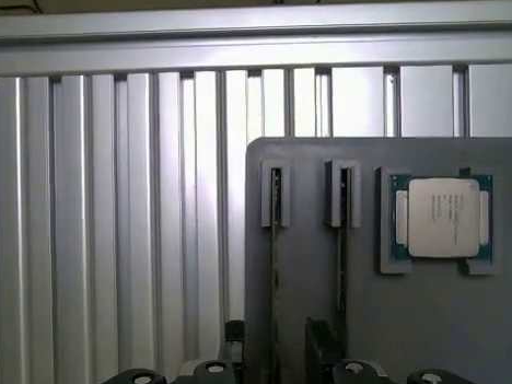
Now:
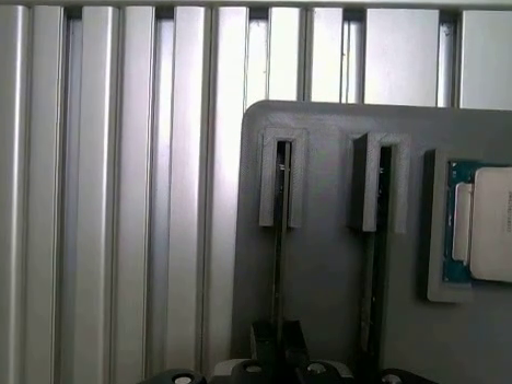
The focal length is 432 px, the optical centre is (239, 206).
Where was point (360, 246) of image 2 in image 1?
[333, 236]
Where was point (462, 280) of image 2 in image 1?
[404, 258]
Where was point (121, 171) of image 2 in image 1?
[161, 191]
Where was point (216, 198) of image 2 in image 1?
[229, 207]
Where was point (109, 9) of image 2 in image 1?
[146, 75]
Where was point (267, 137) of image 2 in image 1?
[264, 166]
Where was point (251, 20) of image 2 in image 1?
[249, 77]
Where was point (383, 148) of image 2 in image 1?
[343, 170]
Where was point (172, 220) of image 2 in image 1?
[199, 224]
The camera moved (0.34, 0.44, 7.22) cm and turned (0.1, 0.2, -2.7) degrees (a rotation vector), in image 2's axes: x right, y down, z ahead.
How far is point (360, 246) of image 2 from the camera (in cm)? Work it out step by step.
In image 1: (333, 236)
Lens distortion: small
Corrected for the turn = (333, 236) rotated by (-0.1, -0.2, 2.7) degrees = (330, 241)
Shift in x = 330 − 360 = -30 px
Pixels from centre = 330 − 239 = 91 px
Depth = (focal length × move right − pixels from centre × move ahead) / shift = (432 × 0.34 − 91 × 7.22) / (-30) = (146.88 − 657.02) / (-30) = -510.14 / (-30) = 17.0 cm
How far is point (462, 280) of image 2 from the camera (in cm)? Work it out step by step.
In image 1: (404, 258)
Lens distortion: small
Corrected for the turn = (404, 258) rotated by (-0.1, -0.2, 2.7) degrees = (400, 266)
Shift in x = 400 − 462 = -62 px
Pixels from centre = 400 − 239 = 161 px
Depth = (focal length × move right − pixels from centre × move ahead) / shift = (432 × 0.34 − 161 × 7.22) / (-62) = (146.88 − 1162.42) / (-62) = -1015.54 / (-62) = 16.4 cm
